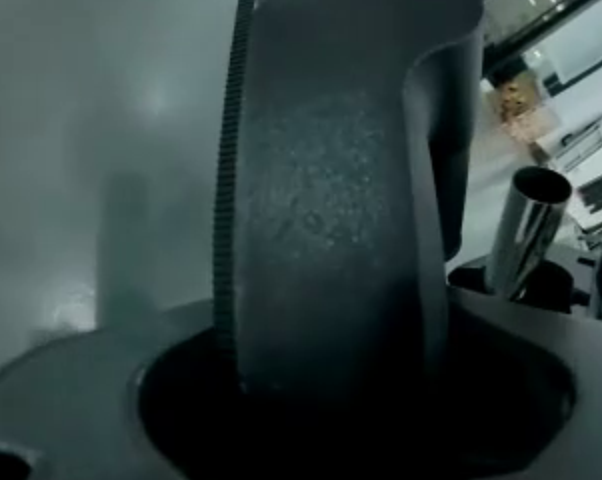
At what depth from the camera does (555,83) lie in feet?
7.253

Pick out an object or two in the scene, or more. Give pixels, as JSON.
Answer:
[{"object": "floor nozzle", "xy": [333, 149]}]

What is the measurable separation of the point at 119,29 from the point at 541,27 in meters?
2.928

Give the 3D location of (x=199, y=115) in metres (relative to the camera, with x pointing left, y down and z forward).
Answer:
(0.182, -0.204, 0.483)

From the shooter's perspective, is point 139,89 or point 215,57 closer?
point 139,89

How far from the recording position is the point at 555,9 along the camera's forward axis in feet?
4.611

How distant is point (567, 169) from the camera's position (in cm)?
296.2

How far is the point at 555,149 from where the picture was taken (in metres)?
2.750

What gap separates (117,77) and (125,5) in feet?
0.600

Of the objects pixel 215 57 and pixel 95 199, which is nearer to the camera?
pixel 95 199

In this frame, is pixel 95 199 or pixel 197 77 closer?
pixel 95 199

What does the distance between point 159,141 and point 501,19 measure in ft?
8.626

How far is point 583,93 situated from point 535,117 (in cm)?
90.4

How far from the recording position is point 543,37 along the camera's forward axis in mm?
1640

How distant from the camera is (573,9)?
133.8 centimetres

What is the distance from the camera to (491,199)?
126.6cm

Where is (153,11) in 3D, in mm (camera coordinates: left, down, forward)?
(316, -421, 461)

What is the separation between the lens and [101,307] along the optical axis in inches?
13.71
